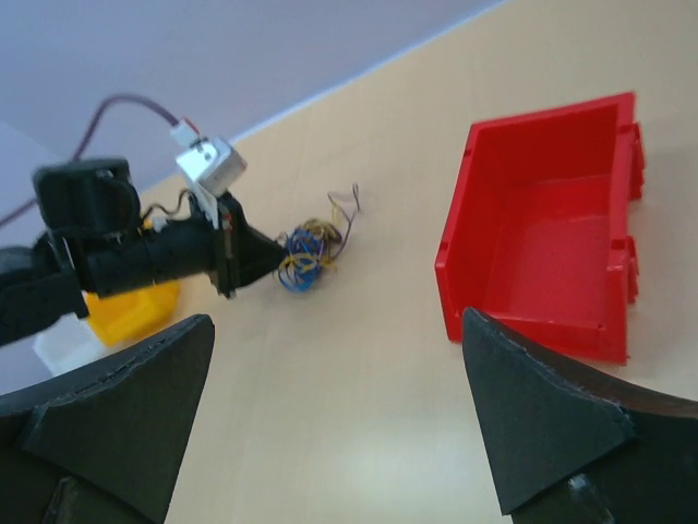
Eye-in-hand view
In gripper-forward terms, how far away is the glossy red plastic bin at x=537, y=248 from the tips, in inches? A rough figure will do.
6
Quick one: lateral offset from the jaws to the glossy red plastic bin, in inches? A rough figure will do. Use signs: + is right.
+6
